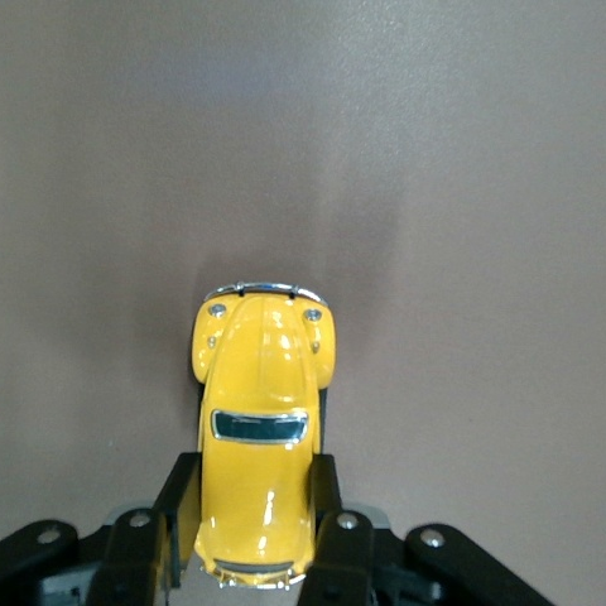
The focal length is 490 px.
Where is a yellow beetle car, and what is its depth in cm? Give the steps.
Position in the image: (260, 428)
Edges: (198, 435), (321, 435)
Apparent size = 321 - 198 = 123 px
Actual size: about 3.8 cm
Distance from the camera = focal length * actual size / apparent size = 490 * 3.8 / 123 = 15.1 cm
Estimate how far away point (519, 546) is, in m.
0.195
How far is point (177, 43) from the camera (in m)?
0.157
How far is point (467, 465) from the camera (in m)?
0.188
